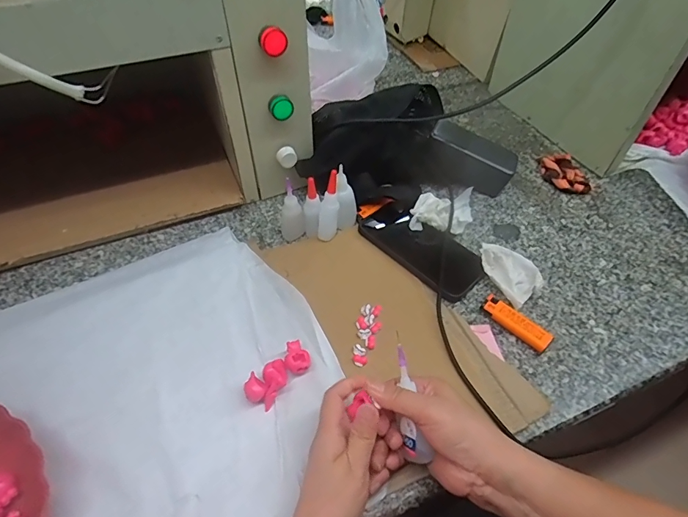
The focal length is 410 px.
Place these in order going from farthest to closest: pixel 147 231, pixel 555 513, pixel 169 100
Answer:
pixel 169 100, pixel 147 231, pixel 555 513

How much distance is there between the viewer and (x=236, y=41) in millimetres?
430

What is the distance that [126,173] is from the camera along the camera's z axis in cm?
62.5

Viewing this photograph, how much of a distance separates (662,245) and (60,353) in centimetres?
73.2

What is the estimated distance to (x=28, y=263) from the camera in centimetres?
50.9

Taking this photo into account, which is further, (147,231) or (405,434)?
(147,231)

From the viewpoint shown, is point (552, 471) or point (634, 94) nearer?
point (552, 471)

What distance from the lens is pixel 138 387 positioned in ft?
1.299

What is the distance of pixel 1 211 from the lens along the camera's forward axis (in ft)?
1.839

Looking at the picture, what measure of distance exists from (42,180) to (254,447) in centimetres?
51.1

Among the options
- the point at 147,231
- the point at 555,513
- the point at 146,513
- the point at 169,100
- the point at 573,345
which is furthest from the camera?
the point at 169,100

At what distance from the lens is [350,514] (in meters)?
0.289

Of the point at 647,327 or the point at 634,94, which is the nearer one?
the point at 647,327

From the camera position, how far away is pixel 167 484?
0.353 metres

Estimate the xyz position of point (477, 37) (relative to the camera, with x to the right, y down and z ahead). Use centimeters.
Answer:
(26.2, -43.2, 80.7)

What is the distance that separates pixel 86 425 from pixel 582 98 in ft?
2.448

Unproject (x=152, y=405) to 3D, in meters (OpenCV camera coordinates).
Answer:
(-0.180, 0.138, 0.388)

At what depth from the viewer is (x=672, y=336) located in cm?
46.6

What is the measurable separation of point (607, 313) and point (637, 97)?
314 mm

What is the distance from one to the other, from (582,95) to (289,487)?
2.136 feet

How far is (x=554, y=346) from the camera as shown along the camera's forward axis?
457 millimetres

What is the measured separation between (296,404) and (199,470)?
0.100 meters

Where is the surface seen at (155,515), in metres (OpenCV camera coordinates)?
(-0.154, 0.210, 0.338)
